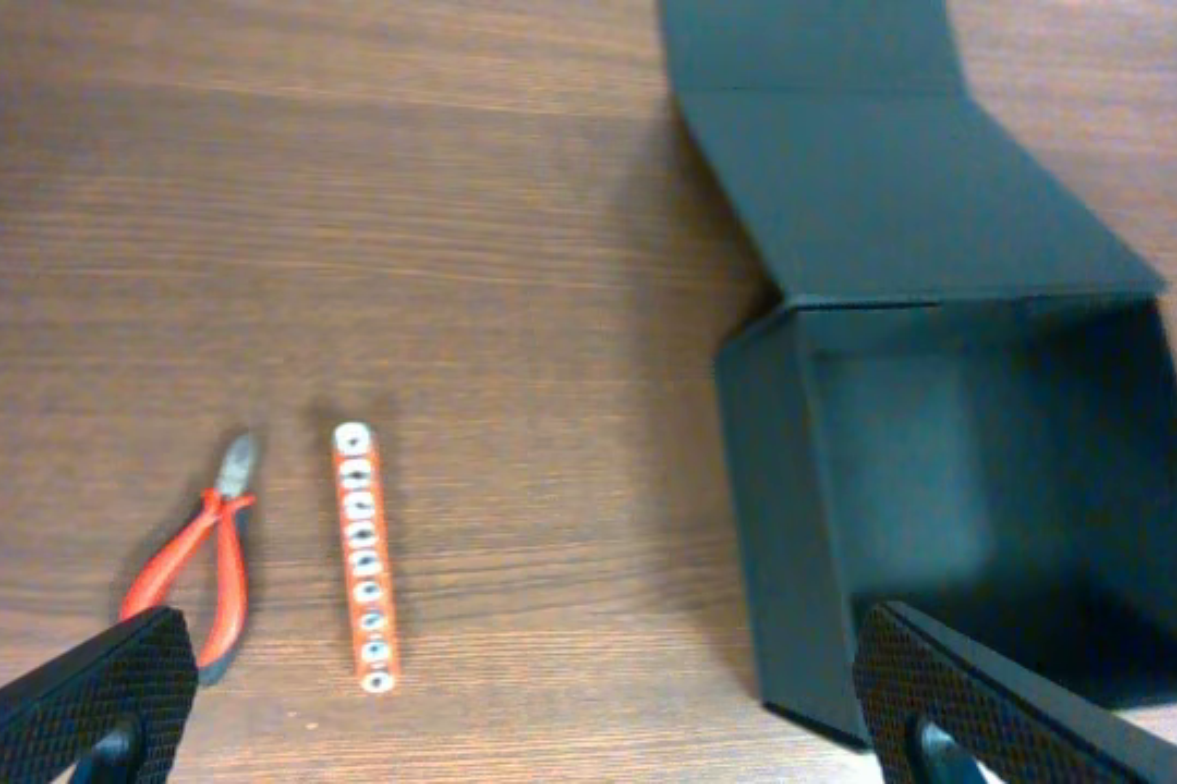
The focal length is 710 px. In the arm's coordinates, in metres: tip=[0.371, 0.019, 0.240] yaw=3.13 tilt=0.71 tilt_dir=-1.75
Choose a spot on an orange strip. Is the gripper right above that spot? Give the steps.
Orange strip: at (356, 445)
Spot straight below the gripper: (453, 589)
Gap right in the image ≈ -0.048 m
Gap up in the image ≈ 0.064 m
Image right, in the arm's axes = (cos(yaw), sin(yaw)) = (cos(3.13), sin(3.13)) = (-1.000, 0.012)
Image up, in the arm's axes = (-sin(yaw), cos(yaw)) = (-0.012, -1.000)
Move = gap right × image right + gap up × image up = -0.048 × (-1.000, 0.012) + 0.064 × (-0.012, -1.000) = (0.047, -0.065) m
Goal = tip + move = (0.371, 0.019) + (0.047, -0.065) = (0.418, -0.046) m
Distance to move = √(0.047² + (-0.065)²) = 0.080 m
Lined up (within 0.02 m)? 0.080 ≥ 0.02, so no
